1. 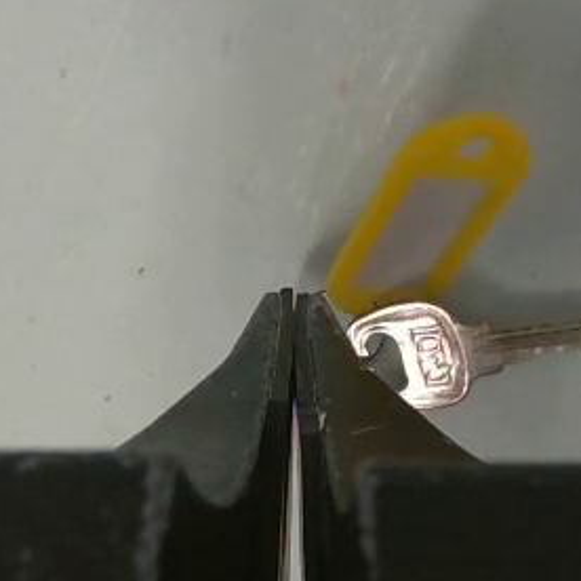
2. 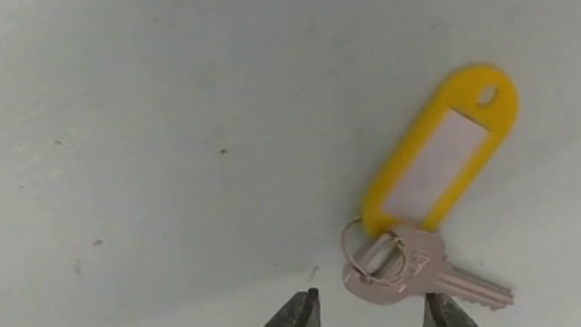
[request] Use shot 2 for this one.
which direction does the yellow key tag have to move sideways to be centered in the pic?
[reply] left
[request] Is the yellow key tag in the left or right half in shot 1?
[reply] right
